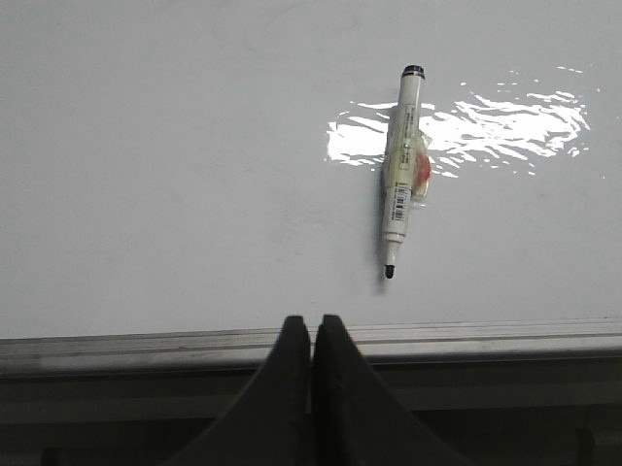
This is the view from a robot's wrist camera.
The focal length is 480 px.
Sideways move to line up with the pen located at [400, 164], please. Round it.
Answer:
0.06 m to the right
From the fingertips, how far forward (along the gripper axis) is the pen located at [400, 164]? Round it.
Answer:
0.19 m
